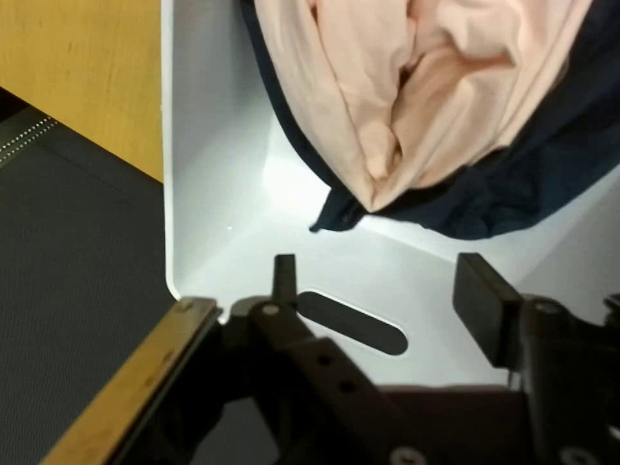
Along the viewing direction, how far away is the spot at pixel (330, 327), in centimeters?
Around 38.2 cm.
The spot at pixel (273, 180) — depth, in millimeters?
438 mm.
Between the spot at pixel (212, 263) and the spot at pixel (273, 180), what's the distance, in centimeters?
Roughly 10.0 cm.
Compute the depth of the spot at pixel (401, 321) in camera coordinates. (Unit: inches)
Its depth is about 15.6 in.
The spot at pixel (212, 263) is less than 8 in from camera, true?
no
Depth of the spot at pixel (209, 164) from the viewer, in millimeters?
I'd estimate 341 mm.
